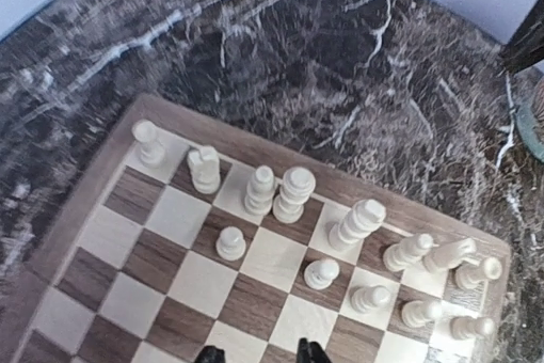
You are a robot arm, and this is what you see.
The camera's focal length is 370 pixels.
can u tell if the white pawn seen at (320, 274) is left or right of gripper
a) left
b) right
b
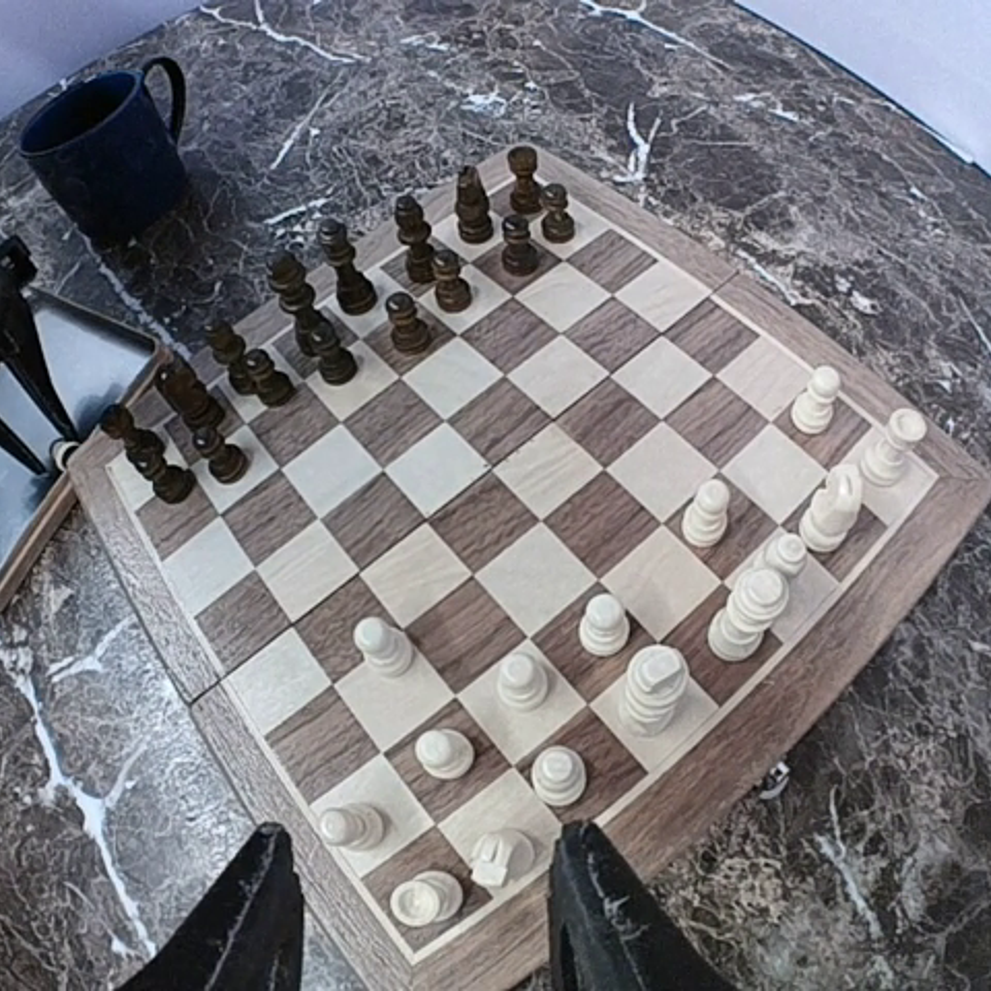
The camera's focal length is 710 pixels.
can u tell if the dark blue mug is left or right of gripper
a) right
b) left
b
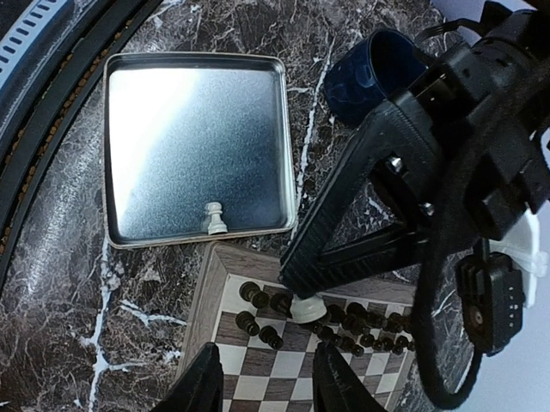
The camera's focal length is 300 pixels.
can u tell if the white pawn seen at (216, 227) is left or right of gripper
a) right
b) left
b
